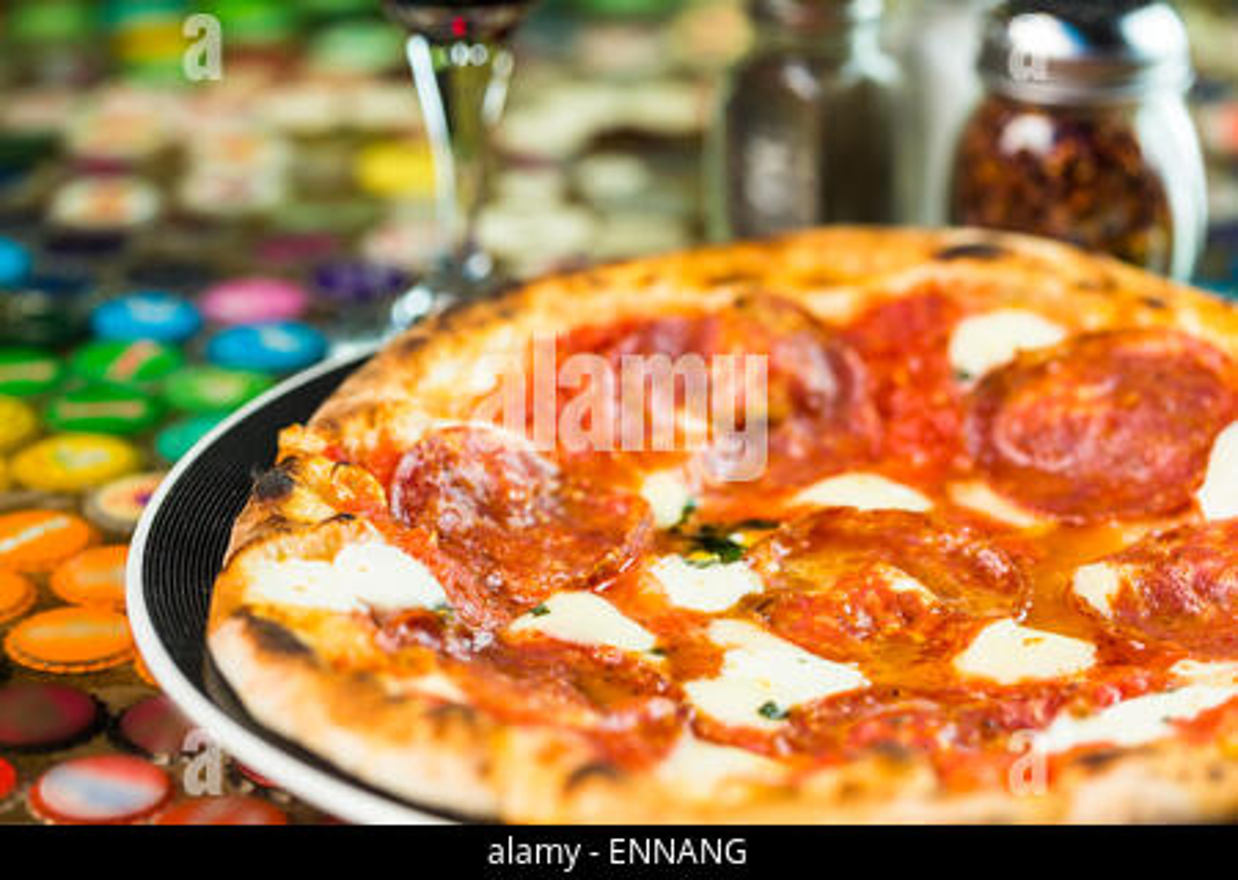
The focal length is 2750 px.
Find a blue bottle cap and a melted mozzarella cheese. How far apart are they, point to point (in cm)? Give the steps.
Blue bottle cap: pixel (268, 347), depth ≈ 80.2 cm
Melted mozzarella cheese: pixel (350, 581), depth ≈ 58.4 cm
Offset across the image ≈ 7.3 cm
Depth offset = 80.2 - 58.4 = 21.8 cm
Straight-line distance = √(offset across the image² + depth offset²) = √(7.3² + 21.8²) = 23.0 cm
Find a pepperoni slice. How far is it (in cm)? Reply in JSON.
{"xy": [766, 413], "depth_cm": 69.0}
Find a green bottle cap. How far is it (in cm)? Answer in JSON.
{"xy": [103, 411], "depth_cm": 75.9}
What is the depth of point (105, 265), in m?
0.86
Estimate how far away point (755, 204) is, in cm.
83.5
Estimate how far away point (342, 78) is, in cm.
105.6
